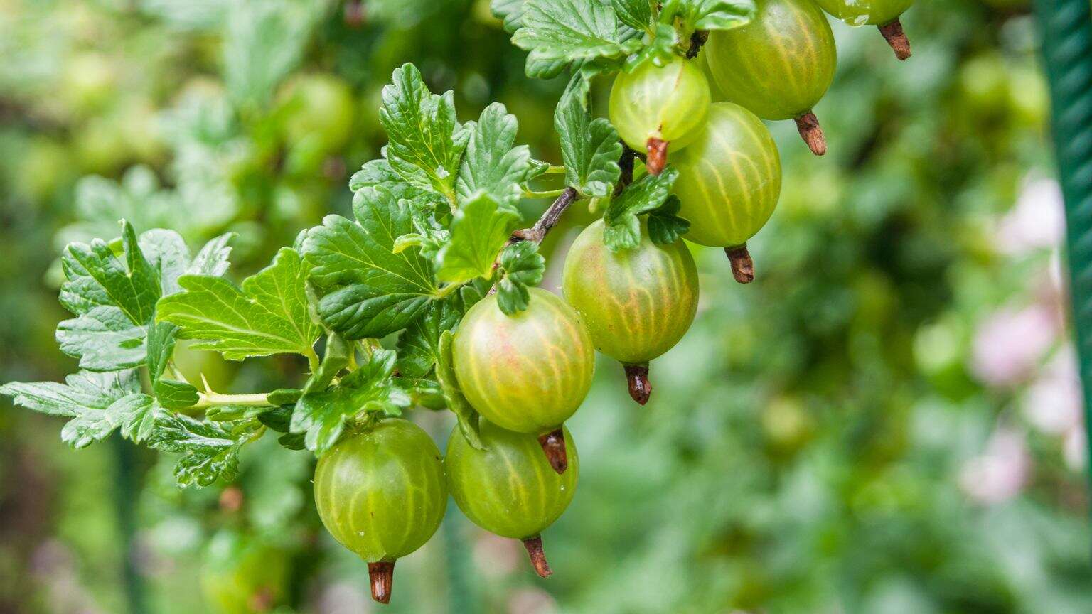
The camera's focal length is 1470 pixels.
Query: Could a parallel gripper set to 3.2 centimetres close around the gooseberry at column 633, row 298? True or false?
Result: true
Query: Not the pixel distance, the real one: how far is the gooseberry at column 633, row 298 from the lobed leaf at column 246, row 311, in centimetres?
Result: about 5.5 centimetres
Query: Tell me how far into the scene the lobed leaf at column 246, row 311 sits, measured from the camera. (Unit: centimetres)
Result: about 20.7 centimetres
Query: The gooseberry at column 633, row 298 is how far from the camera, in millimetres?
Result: about 209 millimetres
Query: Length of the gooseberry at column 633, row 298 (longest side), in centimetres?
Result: about 2.7 centimetres
